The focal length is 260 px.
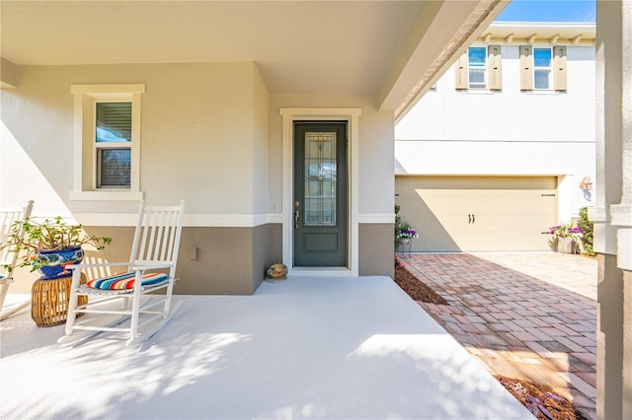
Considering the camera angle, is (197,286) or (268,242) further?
(268,242)

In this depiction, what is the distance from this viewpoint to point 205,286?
3045 mm

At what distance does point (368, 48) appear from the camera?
9.15 feet

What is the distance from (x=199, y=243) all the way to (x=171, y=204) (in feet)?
1.85

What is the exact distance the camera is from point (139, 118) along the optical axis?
307cm

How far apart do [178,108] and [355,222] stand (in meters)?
2.73

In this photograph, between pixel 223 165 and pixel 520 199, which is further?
pixel 520 199

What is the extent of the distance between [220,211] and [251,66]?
1728 millimetres

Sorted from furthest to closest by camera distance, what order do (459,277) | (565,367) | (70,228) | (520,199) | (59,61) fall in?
(520,199) > (459,277) > (59,61) > (70,228) > (565,367)

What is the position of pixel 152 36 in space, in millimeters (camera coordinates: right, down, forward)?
(-1645, -1744, 2623)

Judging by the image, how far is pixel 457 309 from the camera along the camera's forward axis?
3053 mm

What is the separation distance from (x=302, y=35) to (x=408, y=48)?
1.04 m

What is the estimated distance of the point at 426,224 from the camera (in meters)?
6.77

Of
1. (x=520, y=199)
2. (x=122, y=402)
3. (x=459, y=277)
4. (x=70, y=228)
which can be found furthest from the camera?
(x=520, y=199)

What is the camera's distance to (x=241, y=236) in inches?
120

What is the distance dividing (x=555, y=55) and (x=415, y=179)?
16.6 feet

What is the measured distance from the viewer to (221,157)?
3.04 metres

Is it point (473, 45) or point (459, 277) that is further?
point (473, 45)

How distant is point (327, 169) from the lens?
416cm

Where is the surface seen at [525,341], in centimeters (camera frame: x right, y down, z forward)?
(189, 118, 234)

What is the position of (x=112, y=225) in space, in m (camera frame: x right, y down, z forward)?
(-2.40, 0.18, 3.06)

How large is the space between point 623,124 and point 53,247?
3955 mm

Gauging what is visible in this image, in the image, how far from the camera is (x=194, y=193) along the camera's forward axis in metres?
3.06
